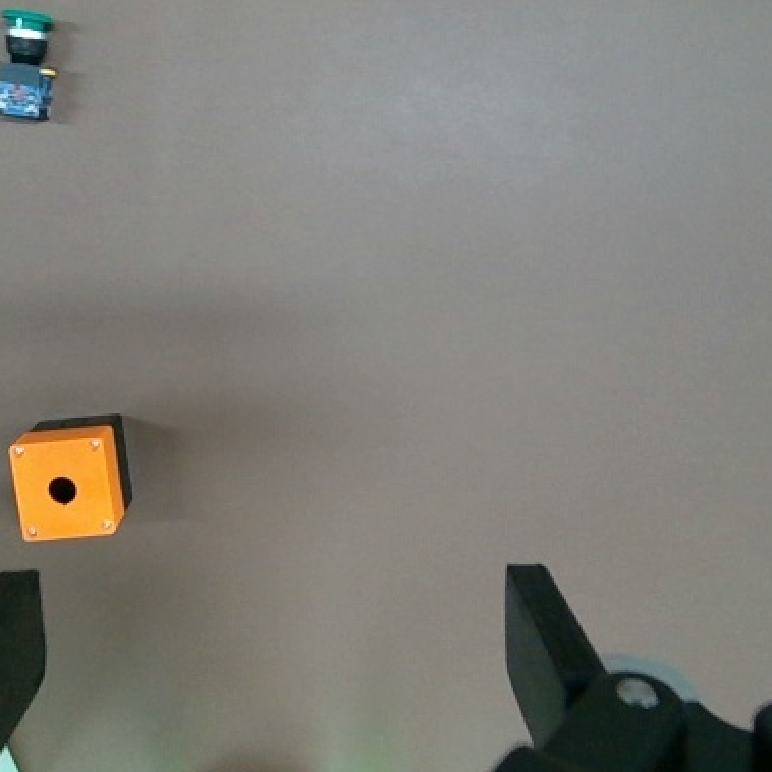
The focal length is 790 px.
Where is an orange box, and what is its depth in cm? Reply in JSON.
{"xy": [70, 463], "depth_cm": 60.0}
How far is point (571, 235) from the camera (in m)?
0.641
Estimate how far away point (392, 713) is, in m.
0.702
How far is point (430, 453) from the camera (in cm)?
66.7
